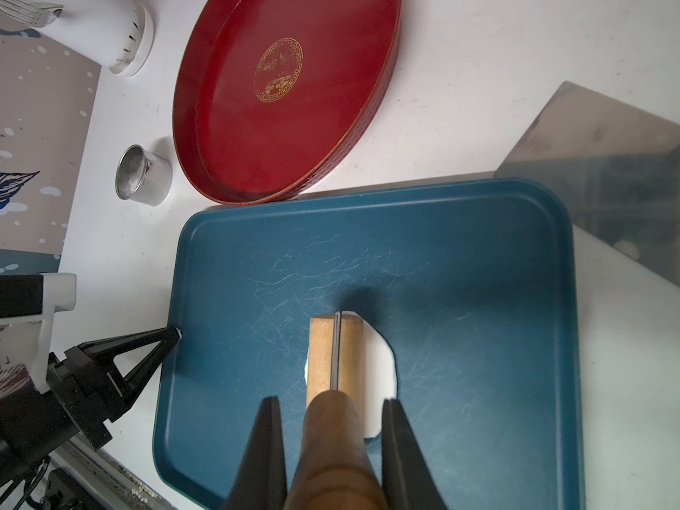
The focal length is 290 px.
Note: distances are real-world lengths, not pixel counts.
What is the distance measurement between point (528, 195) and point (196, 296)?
1.097ft

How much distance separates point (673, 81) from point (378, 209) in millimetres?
190

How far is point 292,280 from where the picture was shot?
0.268 meters

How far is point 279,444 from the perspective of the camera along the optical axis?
0.071m

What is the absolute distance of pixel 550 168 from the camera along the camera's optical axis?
0.592 ft

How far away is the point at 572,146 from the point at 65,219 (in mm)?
820

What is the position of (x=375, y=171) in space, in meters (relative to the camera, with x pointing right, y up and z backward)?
(0.031, 0.067, -0.246)

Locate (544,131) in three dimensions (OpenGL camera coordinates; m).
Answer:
(0.138, 0.078, -0.185)

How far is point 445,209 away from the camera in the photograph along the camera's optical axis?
0.207 m

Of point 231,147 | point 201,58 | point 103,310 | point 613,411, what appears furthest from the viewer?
point 103,310

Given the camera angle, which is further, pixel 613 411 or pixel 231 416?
pixel 231 416

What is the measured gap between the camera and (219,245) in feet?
1.071

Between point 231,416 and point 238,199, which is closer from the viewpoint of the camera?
point 231,416

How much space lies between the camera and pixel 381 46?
0.253 meters

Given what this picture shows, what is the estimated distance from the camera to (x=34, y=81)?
0.557 m

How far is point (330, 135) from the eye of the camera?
10.58 inches
